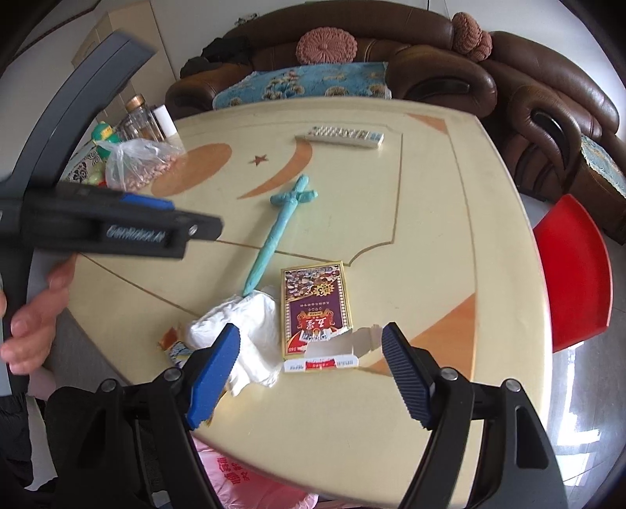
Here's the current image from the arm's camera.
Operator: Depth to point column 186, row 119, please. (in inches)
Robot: 29.0 in
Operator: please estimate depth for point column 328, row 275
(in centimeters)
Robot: 22.2 cm
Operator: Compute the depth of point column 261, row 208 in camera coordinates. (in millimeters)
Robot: 322 mm
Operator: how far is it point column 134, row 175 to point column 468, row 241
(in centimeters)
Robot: 66.2 cm
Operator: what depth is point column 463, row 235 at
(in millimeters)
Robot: 248 mm
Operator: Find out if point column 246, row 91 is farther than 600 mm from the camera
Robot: yes
